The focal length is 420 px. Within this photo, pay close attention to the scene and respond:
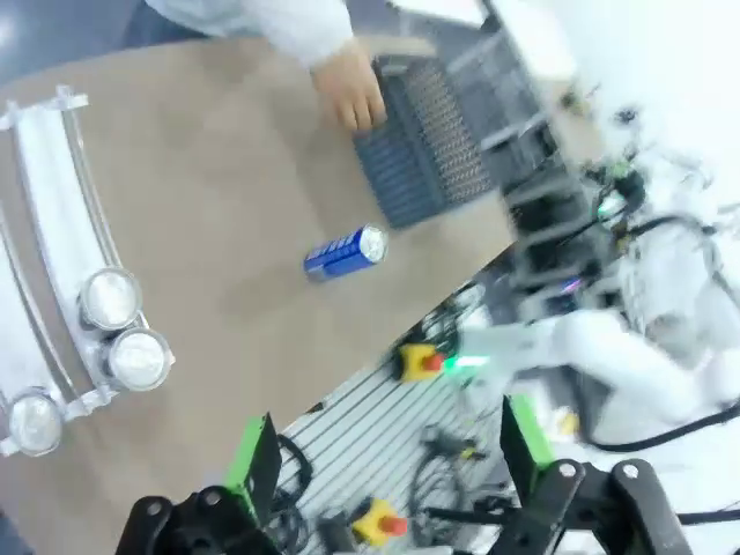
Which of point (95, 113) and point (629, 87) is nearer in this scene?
point (95, 113)

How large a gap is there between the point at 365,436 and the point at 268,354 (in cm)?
36.1

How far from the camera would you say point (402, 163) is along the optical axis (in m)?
0.687

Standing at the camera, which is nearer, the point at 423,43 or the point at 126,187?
the point at 126,187

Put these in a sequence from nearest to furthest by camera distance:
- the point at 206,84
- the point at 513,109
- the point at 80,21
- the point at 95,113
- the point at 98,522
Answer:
the point at 98,522 < the point at 95,113 < the point at 206,84 < the point at 80,21 < the point at 513,109

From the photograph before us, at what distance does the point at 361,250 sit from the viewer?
542 mm

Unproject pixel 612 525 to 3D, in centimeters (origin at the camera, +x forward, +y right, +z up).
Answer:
(8.8, 6.2, -6.0)

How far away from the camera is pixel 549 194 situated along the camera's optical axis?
2.775 metres

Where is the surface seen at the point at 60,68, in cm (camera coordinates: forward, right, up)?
(38.6, -43.3, 31.5)

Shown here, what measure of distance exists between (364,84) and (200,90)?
255mm

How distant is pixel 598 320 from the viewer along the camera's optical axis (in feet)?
2.550

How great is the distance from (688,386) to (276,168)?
0.845 meters

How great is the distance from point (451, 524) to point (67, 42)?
2167 millimetres

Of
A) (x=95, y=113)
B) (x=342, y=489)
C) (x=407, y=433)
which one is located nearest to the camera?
(x=95, y=113)

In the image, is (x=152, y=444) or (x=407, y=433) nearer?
(x=152, y=444)

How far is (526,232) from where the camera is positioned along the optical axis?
9.639 feet

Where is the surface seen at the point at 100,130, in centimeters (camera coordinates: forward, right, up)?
(42.9, -36.2, 22.1)

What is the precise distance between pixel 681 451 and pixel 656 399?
0.702 feet

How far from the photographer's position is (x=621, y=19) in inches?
109.34

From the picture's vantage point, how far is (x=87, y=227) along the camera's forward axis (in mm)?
408

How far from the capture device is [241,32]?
61.6cm

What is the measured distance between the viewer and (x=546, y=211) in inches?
111.82

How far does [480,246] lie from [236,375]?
0.669 m
